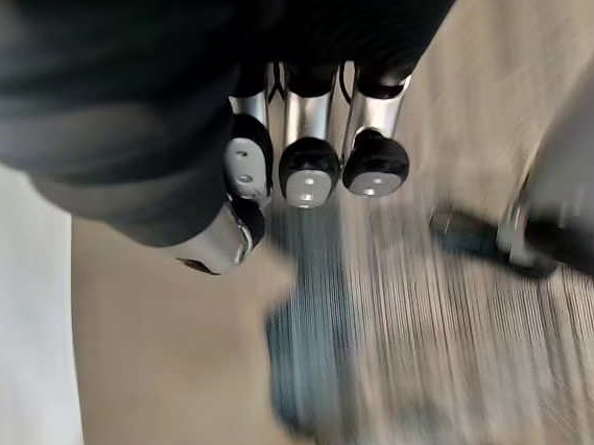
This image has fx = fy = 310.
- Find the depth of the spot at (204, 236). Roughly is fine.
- about 9 centimeters
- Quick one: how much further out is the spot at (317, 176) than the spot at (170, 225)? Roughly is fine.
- about 4 centimeters
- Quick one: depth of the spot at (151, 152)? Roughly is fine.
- about 6 centimeters
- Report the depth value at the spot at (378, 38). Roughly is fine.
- about 7 centimeters
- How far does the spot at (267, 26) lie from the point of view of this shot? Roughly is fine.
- about 6 centimeters
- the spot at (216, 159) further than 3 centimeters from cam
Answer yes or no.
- yes
